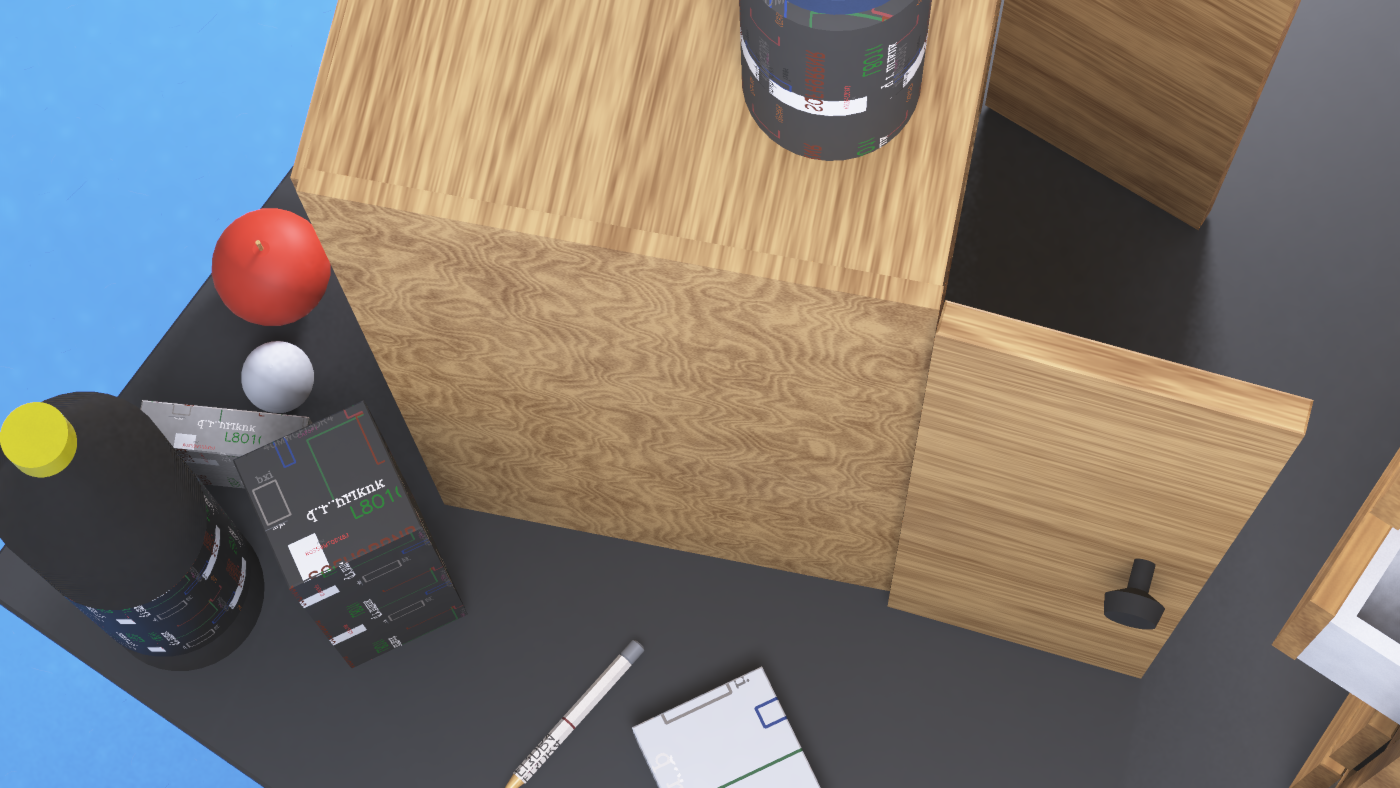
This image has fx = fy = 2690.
How wide is the ball near [277, 377], so I know how far to open the claw?
0.04m.
Depth of the bottle near [126, 530] from the viewer?
1.23m.
Estimate depth: the box near [350, 535].
1.28m.
